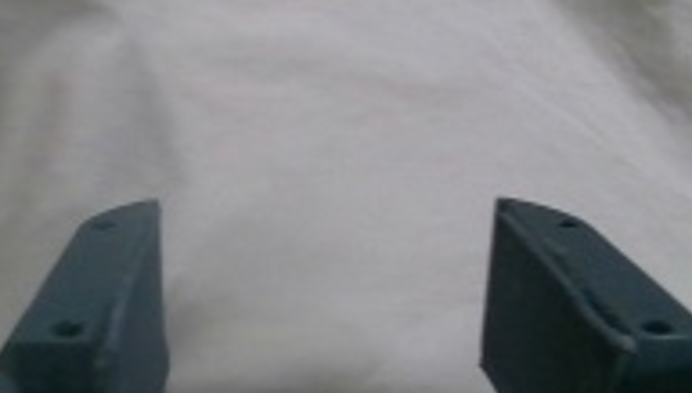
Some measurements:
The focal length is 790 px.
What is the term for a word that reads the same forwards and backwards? A palindrome.
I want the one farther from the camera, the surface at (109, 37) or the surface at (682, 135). The surface at (682, 135).
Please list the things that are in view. Pale fabric and two dark gripper fingers.
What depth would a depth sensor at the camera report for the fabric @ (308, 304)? 15.3 centimetres.
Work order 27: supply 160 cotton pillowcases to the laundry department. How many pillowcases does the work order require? The work order requires 160 pillowcases.
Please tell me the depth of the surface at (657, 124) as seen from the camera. 23.6 centimetres.
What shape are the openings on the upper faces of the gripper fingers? The openings are small and round.
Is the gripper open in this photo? Yes, it is open.
